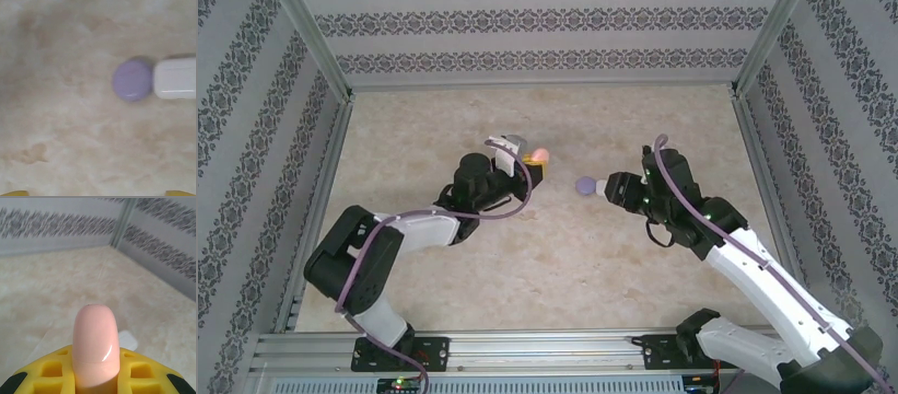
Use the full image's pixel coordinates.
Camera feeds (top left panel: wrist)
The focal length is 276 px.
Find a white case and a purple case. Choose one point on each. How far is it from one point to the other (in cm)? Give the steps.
White case: at (181, 77), depth ≈ 28.7 cm
Purple case: at (132, 79), depth ≈ 31.1 cm
Difference across the image ≈ 4.8 cm
Depth difference = 31.1 - 28.7 = 2.4 cm
Total distance = √(difference across the image² + depth difference²) = √(4.8² + 2.4²) = 5.4 cm
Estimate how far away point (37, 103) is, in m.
0.389
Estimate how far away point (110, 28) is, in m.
0.368
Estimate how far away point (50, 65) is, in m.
0.396
